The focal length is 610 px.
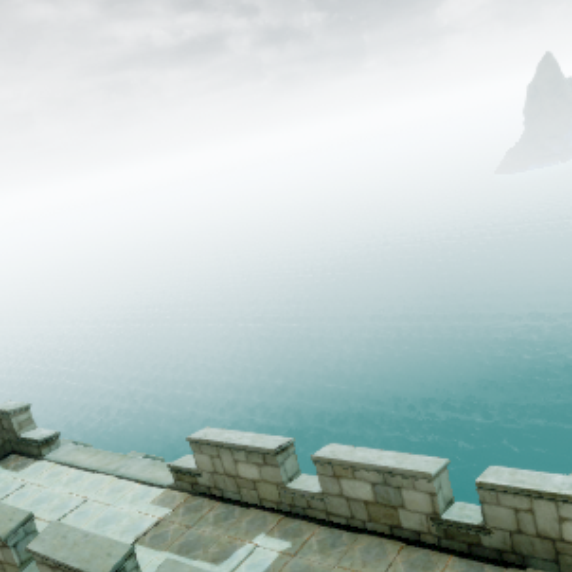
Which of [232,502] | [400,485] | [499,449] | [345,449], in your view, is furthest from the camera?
[499,449]

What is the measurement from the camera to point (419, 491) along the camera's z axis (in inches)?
372

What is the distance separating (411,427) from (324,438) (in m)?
10.1

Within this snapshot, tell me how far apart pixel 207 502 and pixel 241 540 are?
1765 mm

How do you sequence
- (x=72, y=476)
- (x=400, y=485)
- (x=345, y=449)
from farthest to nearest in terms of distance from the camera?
(x=72, y=476), (x=345, y=449), (x=400, y=485)

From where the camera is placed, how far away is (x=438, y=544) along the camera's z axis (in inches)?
378

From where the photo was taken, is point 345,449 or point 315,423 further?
point 315,423

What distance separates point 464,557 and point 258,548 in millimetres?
3708

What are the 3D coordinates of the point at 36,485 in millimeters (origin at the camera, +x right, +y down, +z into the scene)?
(-6150, 5068, 15684)

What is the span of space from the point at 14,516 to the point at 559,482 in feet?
31.3

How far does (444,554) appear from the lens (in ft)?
31.0

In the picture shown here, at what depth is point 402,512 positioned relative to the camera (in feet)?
32.3

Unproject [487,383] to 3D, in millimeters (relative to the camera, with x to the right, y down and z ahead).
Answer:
(25270, 12365, 73130)

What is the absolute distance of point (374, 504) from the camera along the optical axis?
10.2m

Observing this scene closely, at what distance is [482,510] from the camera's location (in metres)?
8.86

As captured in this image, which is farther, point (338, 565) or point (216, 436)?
point (216, 436)

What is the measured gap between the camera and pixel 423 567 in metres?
9.31

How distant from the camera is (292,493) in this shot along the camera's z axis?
1137 cm

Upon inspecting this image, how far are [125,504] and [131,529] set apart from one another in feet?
3.79

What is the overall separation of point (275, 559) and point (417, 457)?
307 cm

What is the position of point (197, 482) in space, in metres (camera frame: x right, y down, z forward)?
(-1.82, 4.24, 13.10)

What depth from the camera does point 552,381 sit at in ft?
227
